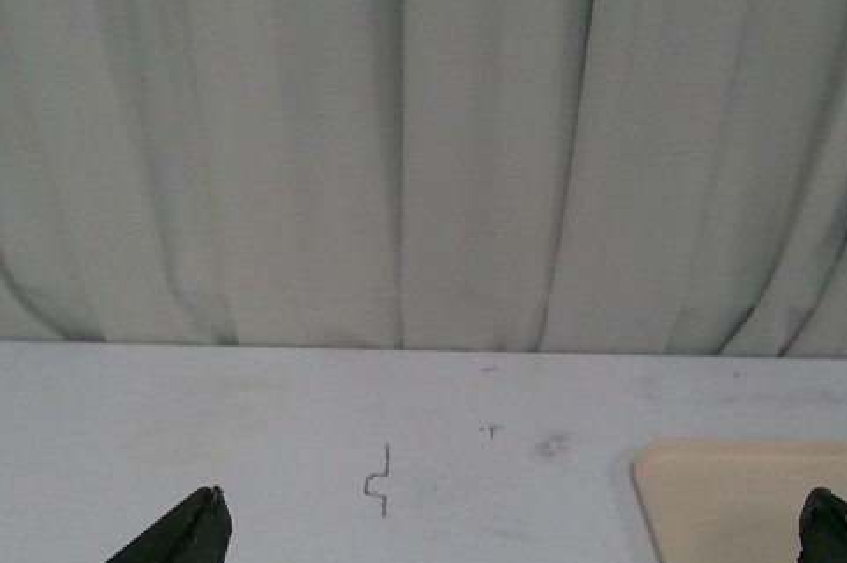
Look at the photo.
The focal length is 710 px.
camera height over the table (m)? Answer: approximately 0.321 m
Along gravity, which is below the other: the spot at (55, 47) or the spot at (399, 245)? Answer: the spot at (399, 245)
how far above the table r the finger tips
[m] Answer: approximately 0.252 m
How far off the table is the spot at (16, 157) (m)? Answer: approximately 0.177 m
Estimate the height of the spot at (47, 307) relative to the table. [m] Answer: approximately 0.041 m
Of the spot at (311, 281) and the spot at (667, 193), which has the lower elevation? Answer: the spot at (311, 281)
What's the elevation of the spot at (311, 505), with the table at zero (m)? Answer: approximately 0.000 m
